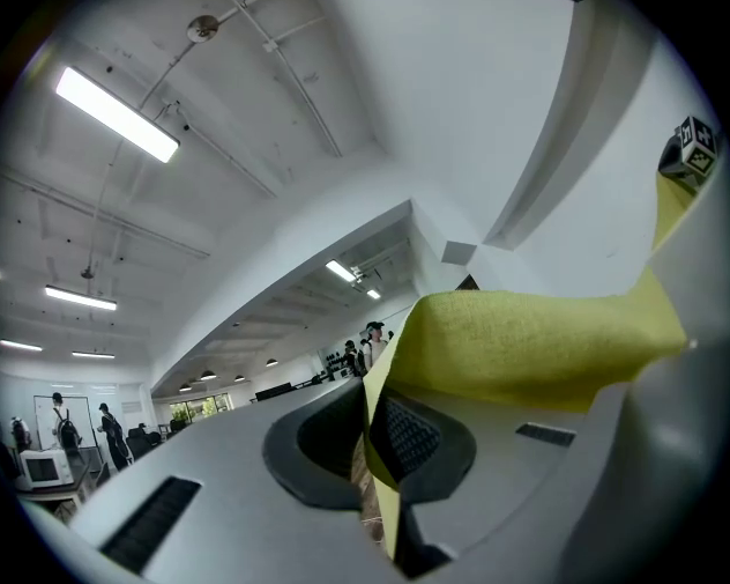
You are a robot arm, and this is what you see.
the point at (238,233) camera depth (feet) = 6.6
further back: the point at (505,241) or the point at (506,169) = point at (505,241)
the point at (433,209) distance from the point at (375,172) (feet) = 2.5
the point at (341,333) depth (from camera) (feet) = 19.5
